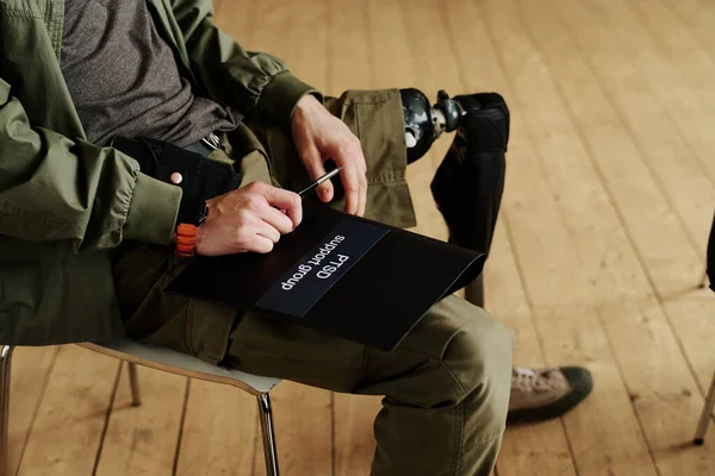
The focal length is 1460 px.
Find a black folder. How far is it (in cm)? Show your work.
Location: (339, 276)
Opposite edges: (167, 288), (479, 271)
Apparent size = sqrt((479 - 167)^2 + (288 - 271)^2) = 312 px
Physical size ≈ 31.6 cm
Depth = focal length * physical size / apparent size = 1460 * 31.6 / 312 = 147.9 cm
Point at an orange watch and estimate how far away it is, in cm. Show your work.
Location: (190, 235)
Opposite edges: (179, 255), (204, 204)
Apparent size = sqrt((204 - 179)^2 + (255 - 204)^2) = 57 px
Physical size ≈ 5.9 cm
Depth = focal length * physical size / apparent size = 1460 * 5.9 / 57 = 151.1 cm
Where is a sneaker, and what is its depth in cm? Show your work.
Location: (547, 392)
Opposite edges: (509, 402), (591, 380)
Apparent size = sqrt((591 - 509)^2 + (402 - 380)^2) = 85 px
Physical size ≈ 11.6 cm
Depth = focal length * physical size / apparent size = 1460 * 11.6 / 85 = 199.2 cm
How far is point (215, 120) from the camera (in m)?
1.707
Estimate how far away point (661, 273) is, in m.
2.276
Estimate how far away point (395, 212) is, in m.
1.744
